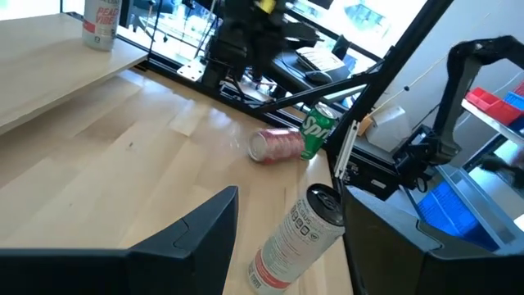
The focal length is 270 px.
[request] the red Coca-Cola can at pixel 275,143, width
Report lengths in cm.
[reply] 6.5
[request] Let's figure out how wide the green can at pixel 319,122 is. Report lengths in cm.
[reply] 6.0
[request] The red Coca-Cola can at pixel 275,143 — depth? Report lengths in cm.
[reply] 52.5
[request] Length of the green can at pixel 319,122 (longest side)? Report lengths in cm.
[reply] 10.2
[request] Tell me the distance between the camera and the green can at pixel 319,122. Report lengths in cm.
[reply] 57.1
